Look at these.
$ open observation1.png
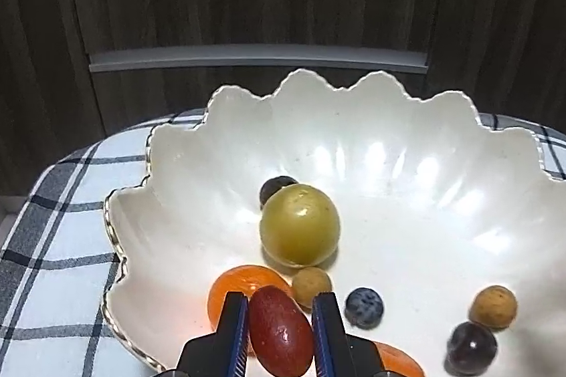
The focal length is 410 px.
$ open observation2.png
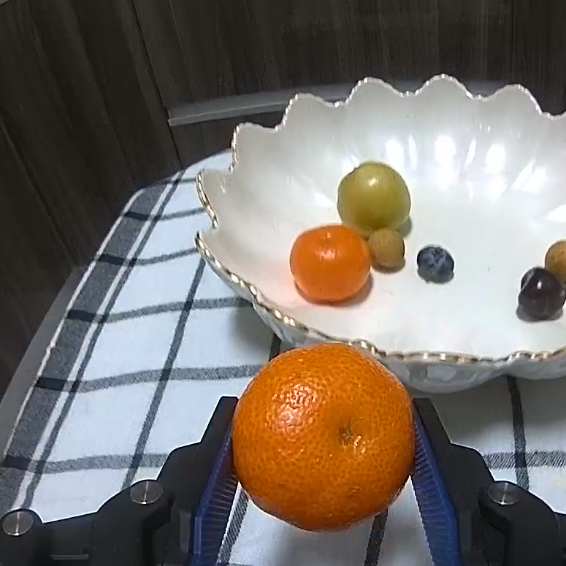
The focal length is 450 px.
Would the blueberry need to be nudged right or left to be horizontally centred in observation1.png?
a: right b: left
b
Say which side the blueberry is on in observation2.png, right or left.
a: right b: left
a
